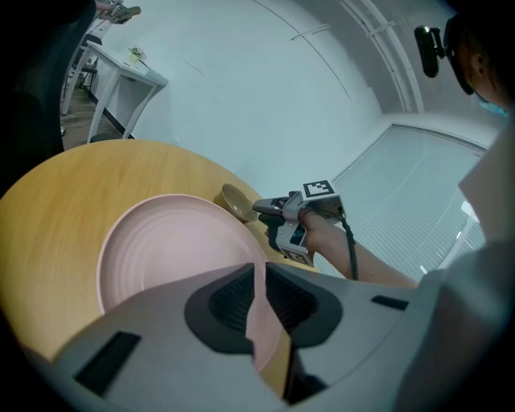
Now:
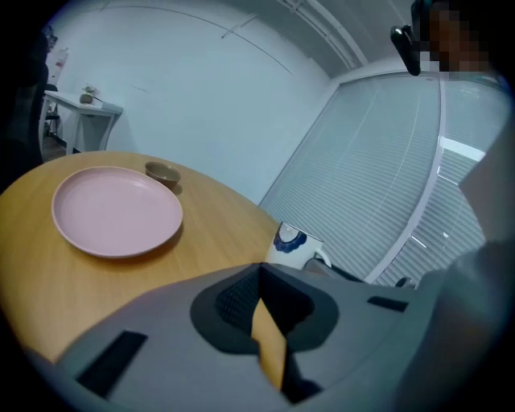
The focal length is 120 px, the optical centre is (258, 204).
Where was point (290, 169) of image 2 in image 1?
hidden
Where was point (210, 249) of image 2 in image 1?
hidden
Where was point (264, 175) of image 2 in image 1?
hidden
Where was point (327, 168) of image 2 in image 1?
[362, 213]
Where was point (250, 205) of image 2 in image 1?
hidden
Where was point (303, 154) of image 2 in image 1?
[341, 187]
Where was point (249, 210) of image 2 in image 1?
hidden
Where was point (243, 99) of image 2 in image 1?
[298, 111]
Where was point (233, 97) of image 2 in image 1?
[289, 106]
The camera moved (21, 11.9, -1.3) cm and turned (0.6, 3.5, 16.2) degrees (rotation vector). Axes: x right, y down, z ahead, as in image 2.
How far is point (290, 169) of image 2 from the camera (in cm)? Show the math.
Same point in image 1: hidden, so can't triangulate
Depth ≈ 112.7 cm
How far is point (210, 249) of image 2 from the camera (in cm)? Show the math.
Same point in image 1: hidden, so can't triangulate
Depth ≈ 24.5 cm
